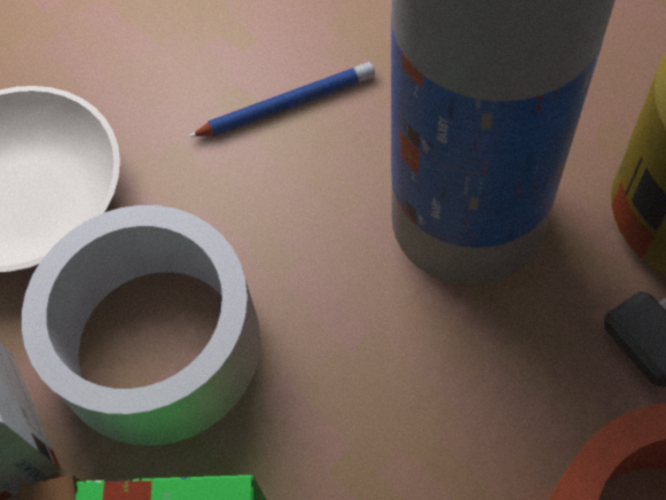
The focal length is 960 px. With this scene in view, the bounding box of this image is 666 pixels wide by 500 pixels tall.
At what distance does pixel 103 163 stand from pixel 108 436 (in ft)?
0.455

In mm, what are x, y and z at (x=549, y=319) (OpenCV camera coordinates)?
(101, 32, 451)

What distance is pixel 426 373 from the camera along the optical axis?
0.442 m

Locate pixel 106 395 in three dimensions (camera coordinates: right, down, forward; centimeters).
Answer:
(-9.3, 5.9, 39.5)

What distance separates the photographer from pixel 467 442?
42.7cm

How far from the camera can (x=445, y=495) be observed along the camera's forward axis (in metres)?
0.417

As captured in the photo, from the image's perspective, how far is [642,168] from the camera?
41.7cm

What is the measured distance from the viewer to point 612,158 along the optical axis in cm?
48.8

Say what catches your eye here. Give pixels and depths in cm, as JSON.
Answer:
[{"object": "pen", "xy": [287, 100], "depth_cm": 50.5}, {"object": "bowl", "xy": [10, 178], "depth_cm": 49.7}, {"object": "plug", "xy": [656, 336], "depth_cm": 42.9}]

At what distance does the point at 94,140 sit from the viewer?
1.615 ft

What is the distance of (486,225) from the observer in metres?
0.406

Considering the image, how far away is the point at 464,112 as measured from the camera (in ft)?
1.106
